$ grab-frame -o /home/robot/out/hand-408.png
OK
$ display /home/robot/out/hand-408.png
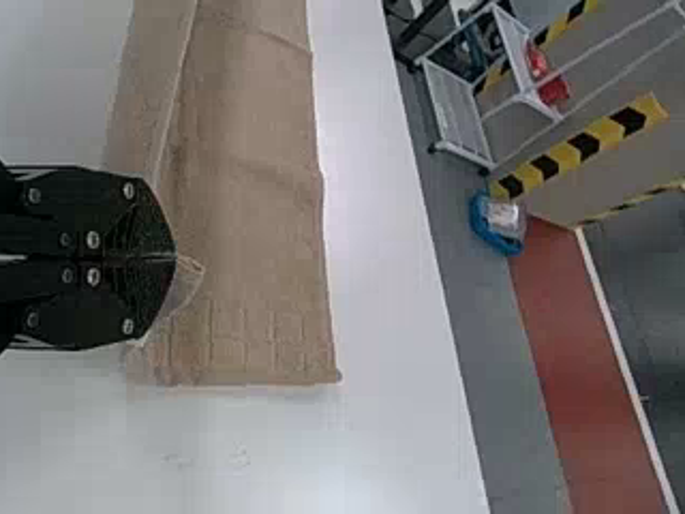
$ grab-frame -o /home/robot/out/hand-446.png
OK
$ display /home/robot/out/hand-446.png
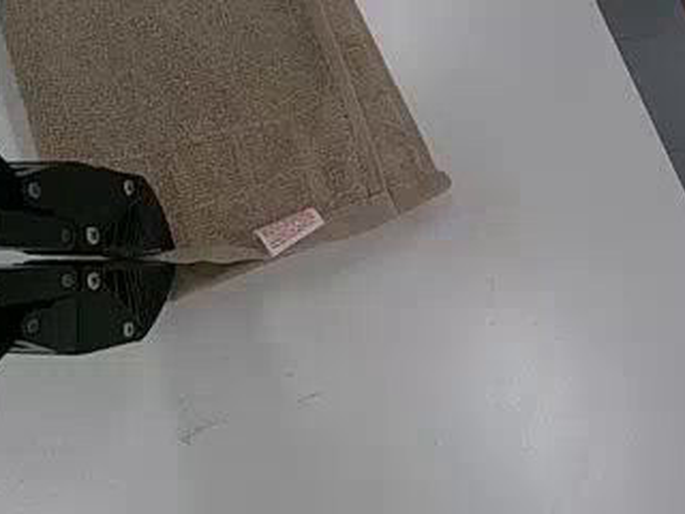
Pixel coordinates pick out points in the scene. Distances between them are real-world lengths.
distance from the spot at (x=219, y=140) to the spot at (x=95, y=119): 0.06 m.
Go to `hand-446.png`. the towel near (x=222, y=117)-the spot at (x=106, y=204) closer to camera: The spot at (x=106, y=204).
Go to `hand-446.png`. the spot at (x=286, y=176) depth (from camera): 0.23 m.
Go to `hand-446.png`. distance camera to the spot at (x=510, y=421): 0.23 m.
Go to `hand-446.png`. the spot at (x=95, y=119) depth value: 0.21 m.
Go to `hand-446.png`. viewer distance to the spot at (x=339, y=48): 0.25 m.
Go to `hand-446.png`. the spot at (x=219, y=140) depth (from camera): 0.22 m.
